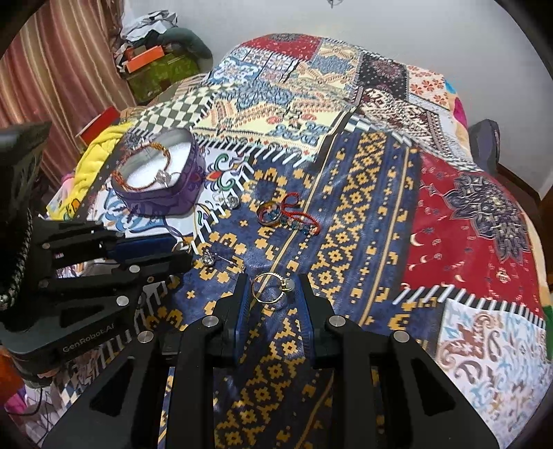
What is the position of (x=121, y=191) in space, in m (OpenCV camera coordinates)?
(-0.141, -0.035, 0.165)

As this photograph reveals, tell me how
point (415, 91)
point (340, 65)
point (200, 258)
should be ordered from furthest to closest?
1. point (340, 65)
2. point (415, 91)
3. point (200, 258)

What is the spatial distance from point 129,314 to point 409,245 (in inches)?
7.36

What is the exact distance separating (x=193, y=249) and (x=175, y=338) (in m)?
0.099

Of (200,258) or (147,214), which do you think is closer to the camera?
(200,258)

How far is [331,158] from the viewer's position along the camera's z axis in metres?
0.175

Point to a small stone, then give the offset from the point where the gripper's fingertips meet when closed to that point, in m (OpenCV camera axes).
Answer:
[271,287], offset (0.000, 0.004, 0.011)

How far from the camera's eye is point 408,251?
133 millimetres

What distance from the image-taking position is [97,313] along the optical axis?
71mm

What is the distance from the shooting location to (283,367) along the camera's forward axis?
0.112m

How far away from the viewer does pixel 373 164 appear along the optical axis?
0.541ft

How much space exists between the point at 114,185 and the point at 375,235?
243 millimetres

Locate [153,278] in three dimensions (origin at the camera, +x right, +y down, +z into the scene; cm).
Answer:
(-7.4, 3.2, 12.0)

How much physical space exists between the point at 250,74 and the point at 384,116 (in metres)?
0.362

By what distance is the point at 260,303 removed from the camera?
0.135 meters

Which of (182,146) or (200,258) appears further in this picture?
(182,146)

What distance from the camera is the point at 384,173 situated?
0.162 m

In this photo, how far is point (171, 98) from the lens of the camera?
33.65 inches
